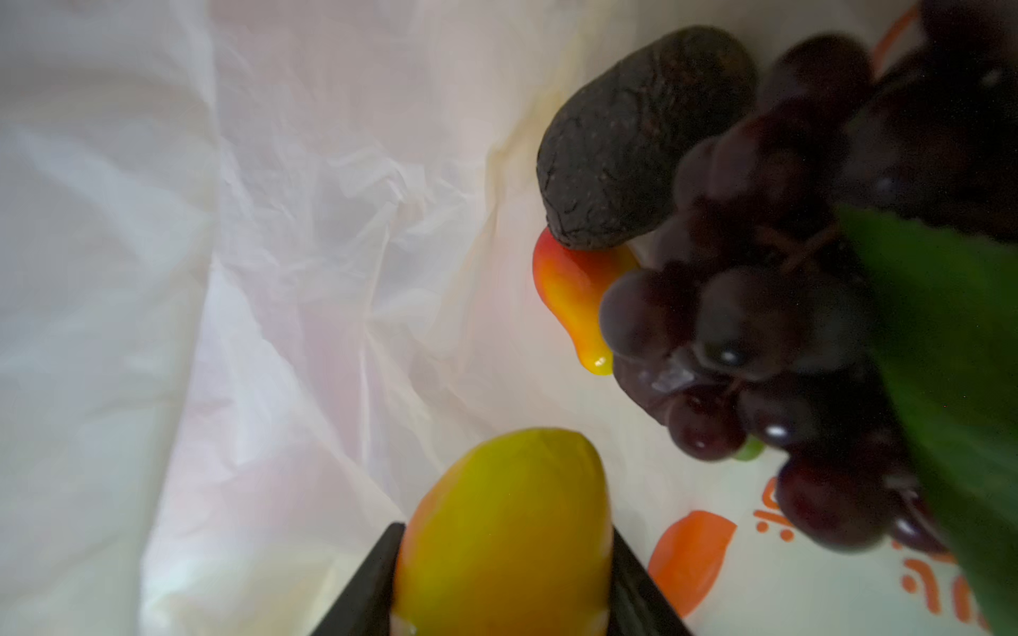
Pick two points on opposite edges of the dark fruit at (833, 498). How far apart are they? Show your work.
Actual span ≈ 1.7 cm
Edges: (818, 543), (845, 467)
Apparent span = √((845 − 818)² + (543 − 467)²) = 81 px
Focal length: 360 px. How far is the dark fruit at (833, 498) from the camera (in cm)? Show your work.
Depth = focal length × actual span ÷ apparent span = 360 × 1.7 ÷ 81 = 7.6 cm
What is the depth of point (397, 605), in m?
0.070
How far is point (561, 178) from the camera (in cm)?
12.9
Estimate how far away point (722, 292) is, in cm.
6.7
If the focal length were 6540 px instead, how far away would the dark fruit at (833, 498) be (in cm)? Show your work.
Depth = focal length × actual span ÷ apparent span = 6540 × 1.7 ÷ 81 = 137.3 cm
